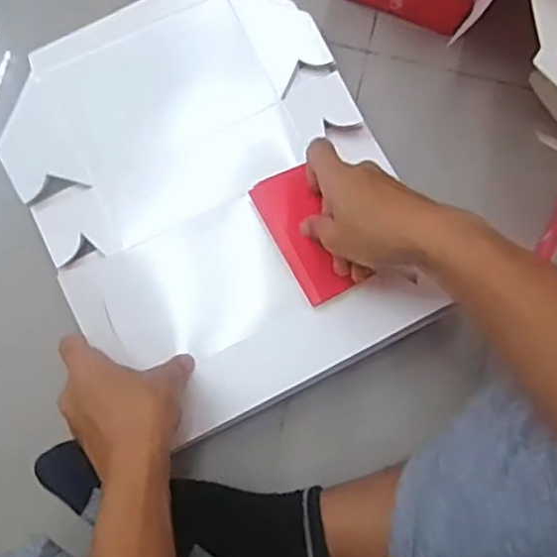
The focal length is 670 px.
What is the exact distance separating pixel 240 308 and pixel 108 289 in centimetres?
10.6

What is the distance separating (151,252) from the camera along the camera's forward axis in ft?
1.819

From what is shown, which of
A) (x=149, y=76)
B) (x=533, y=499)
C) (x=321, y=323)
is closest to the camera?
(x=533, y=499)

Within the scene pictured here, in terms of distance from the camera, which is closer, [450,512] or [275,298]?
[450,512]

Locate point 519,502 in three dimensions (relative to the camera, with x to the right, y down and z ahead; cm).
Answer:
(14.3, 13.3, 40.6)

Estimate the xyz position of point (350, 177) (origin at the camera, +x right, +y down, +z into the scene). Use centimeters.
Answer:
(5.3, -7.4, 49.5)

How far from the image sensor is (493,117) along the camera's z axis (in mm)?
578

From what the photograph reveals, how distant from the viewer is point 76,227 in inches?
21.63

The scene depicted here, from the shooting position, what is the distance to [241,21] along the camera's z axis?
581 mm

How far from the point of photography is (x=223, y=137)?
1.885ft

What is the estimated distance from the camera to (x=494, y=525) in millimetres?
414

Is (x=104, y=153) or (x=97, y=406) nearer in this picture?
(x=97, y=406)

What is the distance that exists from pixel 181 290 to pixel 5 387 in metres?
0.279

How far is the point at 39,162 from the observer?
1.844 ft

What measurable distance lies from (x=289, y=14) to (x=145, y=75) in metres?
0.138

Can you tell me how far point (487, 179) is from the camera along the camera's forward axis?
599 millimetres

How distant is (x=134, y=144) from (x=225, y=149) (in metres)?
0.079

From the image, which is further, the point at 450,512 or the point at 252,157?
the point at 252,157

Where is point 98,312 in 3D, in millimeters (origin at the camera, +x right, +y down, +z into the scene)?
(-142, 27, 532)

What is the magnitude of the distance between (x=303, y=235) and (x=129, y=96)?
0.203 meters

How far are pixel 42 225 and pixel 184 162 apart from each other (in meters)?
0.128

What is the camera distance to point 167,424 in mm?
437

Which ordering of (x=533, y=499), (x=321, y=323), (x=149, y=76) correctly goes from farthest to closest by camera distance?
(x=149, y=76)
(x=321, y=323)
(x=533, y=499)
